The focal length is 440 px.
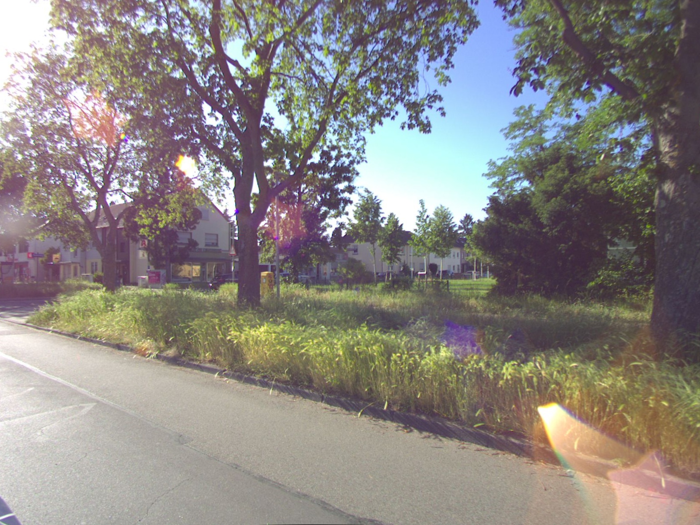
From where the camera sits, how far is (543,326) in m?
7.06

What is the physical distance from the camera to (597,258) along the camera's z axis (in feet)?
49.6

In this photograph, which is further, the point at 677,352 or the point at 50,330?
the point at 50,330

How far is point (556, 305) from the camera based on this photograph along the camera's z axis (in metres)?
14.3

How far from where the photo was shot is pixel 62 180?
48.5ft

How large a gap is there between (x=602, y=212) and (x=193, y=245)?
113ft

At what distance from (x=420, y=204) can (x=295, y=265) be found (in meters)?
8.00

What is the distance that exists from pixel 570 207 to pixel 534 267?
9.25ft

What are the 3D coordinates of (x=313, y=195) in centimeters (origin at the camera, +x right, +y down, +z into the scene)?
(-192, -340, 2275)

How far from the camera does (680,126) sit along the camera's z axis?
5592 mm

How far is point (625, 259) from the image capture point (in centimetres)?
1382

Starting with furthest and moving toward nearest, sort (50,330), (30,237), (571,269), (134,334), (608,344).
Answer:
(30,237)
(571,269)
(50,330)
(134,334)
(608,344)

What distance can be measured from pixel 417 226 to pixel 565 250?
34.8 ft

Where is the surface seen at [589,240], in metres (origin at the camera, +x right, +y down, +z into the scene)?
(7.88, -0.69, 15.11)

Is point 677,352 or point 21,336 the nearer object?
point 677,352

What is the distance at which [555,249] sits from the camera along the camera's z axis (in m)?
15.5

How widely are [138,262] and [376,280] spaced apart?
2721cm

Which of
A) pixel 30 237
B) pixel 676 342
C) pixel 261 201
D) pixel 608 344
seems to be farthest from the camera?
pixel 30 237

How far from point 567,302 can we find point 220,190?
13613 millimetres

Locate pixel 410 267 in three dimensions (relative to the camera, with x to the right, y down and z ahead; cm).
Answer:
(1075, 84, 8033)

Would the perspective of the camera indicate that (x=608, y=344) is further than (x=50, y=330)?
No

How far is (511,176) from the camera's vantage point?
30006mm

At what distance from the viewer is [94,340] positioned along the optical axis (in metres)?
9.60
